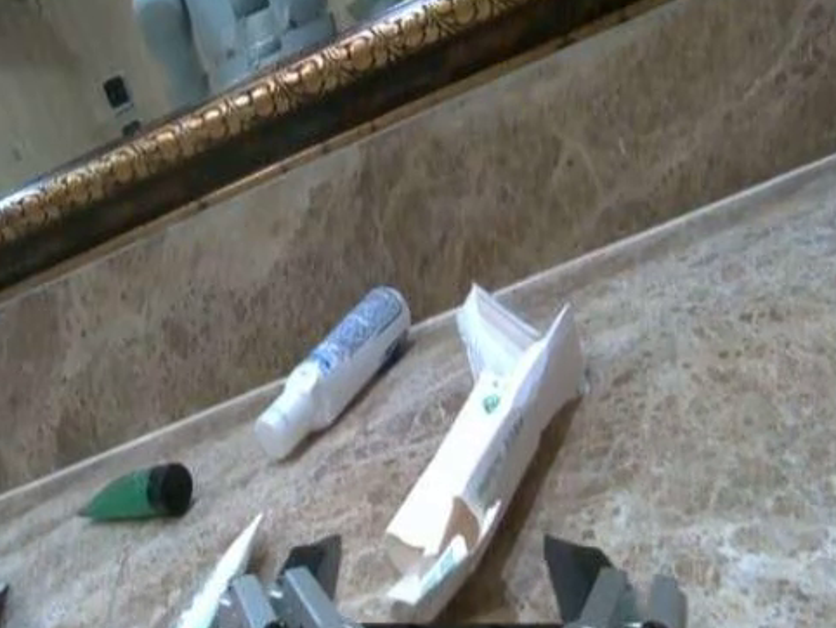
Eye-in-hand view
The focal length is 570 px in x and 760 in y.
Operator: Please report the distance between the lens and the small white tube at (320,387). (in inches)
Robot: 15.1 inches
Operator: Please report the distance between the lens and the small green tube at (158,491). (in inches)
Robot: 14.5 inches
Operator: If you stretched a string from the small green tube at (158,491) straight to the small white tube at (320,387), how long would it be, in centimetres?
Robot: 11.6 centimetres
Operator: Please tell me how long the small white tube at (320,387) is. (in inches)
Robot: 5.4 inches
